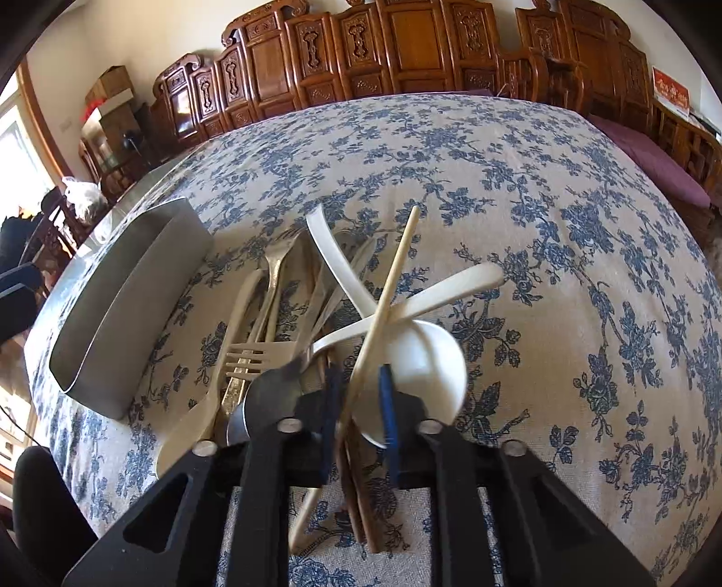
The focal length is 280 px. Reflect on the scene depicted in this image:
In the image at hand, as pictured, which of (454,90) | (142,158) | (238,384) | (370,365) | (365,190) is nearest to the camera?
(370,365)

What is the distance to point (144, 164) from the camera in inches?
48.37

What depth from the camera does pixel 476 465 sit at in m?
0.063

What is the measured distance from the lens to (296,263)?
19.7cm

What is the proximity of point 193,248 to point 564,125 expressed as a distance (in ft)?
1.848

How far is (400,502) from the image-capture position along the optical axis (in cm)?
9.6

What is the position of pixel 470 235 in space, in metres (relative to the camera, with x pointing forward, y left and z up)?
(0.178, -0.077, 0.048)

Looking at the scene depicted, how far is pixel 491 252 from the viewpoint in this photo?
16.5 cm

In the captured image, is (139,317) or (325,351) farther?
(139,317)

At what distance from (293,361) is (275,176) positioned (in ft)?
0.847

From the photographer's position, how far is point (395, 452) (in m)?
0.069

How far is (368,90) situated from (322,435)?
1.296 meters

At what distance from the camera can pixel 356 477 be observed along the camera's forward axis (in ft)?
0.343

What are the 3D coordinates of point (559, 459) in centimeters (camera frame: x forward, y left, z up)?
(8.7, -9.1, -7.0)

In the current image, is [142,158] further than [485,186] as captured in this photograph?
Yes

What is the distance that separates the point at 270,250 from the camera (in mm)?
198

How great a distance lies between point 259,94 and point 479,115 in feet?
4.108

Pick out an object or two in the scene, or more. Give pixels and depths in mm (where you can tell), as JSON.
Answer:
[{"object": "beige plastic fork", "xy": [248, 352], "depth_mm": 156}, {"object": "pale wooden chopstick", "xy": [393, 289]}, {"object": "metal fork", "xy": [271, 280], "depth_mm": 184}, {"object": "metal spoon", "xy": [266, 398], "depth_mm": 119}]
